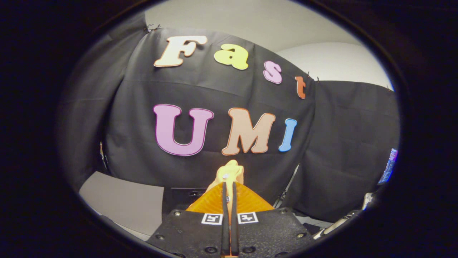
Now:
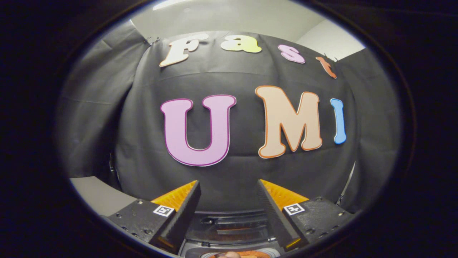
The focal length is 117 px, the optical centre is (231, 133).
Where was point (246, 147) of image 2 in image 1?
[214, 146]
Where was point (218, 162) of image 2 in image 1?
[194, 154]
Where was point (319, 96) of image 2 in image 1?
[276, 117]
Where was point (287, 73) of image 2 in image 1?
[258, 95]
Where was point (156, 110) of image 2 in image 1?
[148, 108]
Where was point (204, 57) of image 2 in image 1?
[197, 67]
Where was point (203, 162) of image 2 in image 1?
[184, 153]
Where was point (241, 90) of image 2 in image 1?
[219, 107]
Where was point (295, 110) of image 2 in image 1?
[253, 127]
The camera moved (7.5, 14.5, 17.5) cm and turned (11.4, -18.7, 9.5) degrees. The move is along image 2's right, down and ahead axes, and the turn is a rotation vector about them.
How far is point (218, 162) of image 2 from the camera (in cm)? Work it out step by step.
Match in image 1: (194, 154)
Lens distortion: too large to triangulate
Depth by eye ~ 41.3 cm
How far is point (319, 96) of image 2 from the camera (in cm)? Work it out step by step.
Match in image 1: (276, 117)
Lens distortion: too large to triangulate
Depth by eye ~ 44.0 cm
